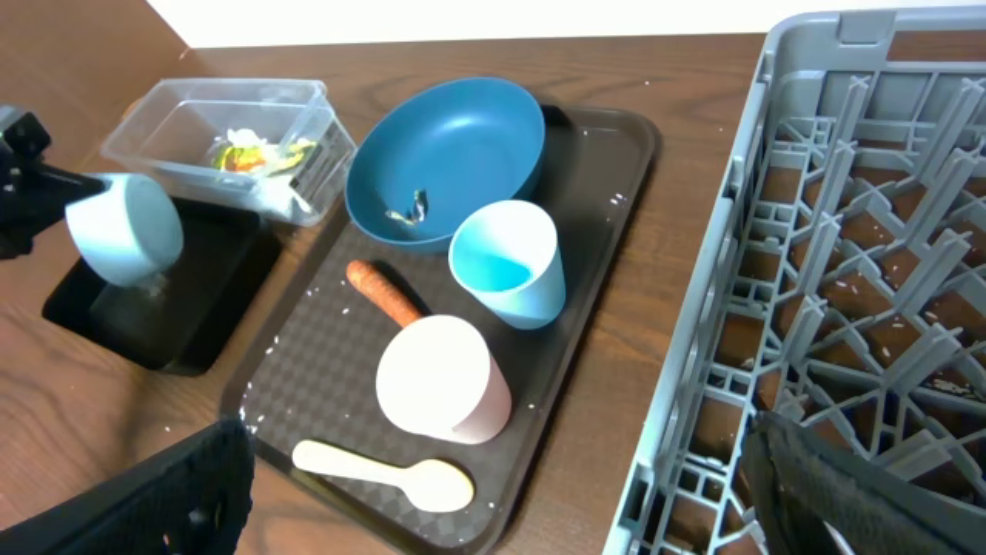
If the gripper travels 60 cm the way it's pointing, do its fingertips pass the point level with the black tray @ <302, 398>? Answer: Yes
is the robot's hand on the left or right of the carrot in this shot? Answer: Right
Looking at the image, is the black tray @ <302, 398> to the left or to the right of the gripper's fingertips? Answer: Left
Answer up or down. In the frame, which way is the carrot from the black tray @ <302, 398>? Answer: Up
